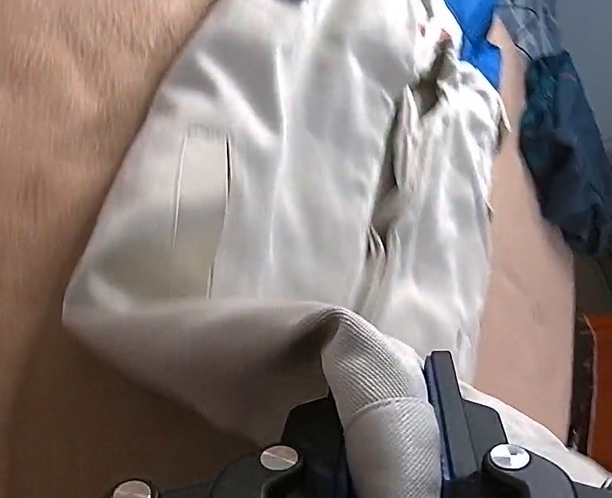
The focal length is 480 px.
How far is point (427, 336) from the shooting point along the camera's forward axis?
31.6 cm

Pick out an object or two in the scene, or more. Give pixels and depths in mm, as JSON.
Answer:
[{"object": "matt woven cloth jacket", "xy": [312, 155], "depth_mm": 248}]

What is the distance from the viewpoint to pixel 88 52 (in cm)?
17.8

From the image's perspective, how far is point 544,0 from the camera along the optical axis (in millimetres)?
1003

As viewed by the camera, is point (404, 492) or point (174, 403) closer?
point (404, 492)

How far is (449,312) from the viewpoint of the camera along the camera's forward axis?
33.9cm

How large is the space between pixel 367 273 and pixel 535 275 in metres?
0.386

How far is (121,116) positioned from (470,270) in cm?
28.3

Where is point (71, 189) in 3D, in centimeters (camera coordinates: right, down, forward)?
(-9.7, -2.3, 17.9)

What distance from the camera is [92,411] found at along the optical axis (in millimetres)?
179

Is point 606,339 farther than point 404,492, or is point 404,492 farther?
point 606,339

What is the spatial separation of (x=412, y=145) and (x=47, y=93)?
0.239 m

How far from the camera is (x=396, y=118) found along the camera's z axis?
0.319 meters

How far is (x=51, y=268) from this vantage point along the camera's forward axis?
0.173m

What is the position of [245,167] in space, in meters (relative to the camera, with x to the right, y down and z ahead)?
(-0.026, -0.035, 0.206)

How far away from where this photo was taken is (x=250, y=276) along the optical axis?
0.210 meters

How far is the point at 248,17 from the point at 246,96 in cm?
4.2
